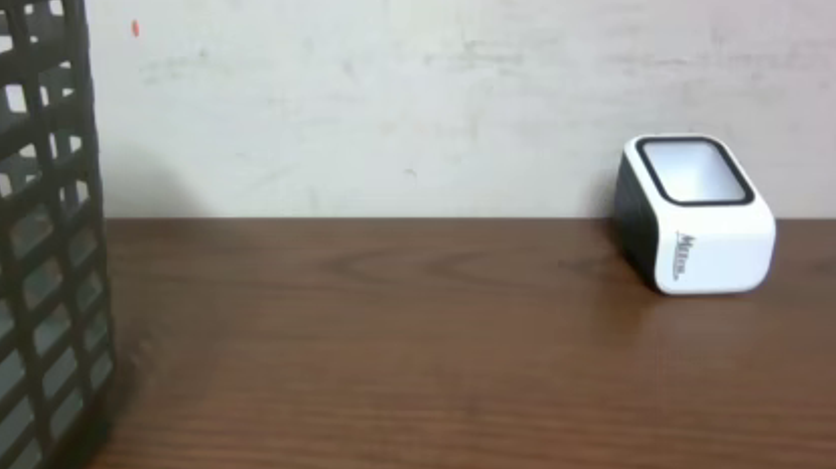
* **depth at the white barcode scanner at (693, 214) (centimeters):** 47.0
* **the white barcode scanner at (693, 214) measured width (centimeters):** 11.6
